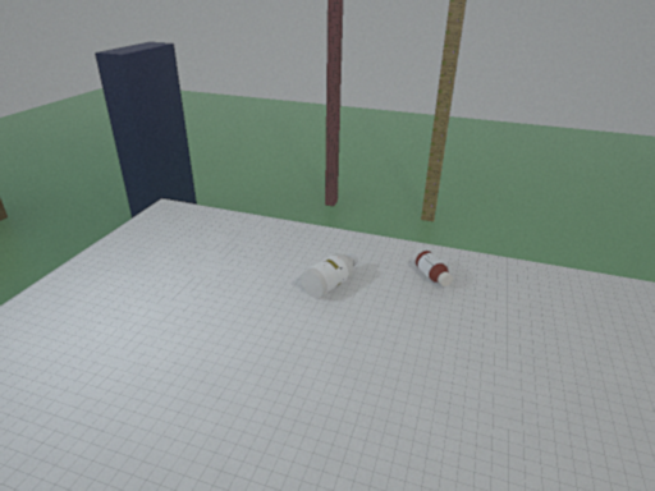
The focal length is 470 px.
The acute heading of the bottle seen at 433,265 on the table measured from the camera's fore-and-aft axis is 22°.
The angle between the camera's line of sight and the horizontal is 31°.
